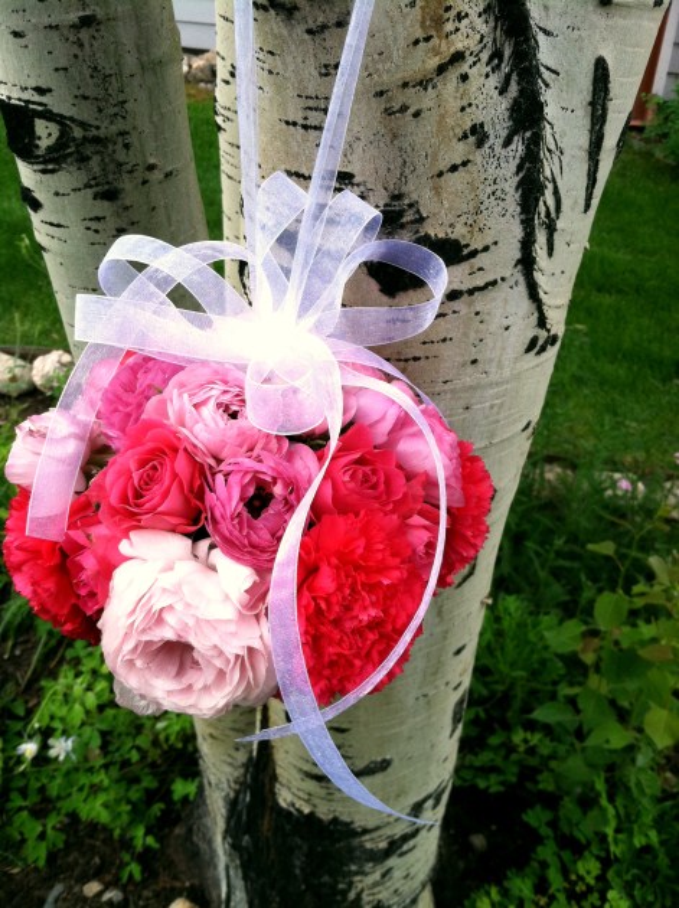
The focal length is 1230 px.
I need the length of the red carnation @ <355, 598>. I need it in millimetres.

73 mm or so.

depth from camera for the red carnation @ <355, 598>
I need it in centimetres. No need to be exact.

Depth: 45 cm.

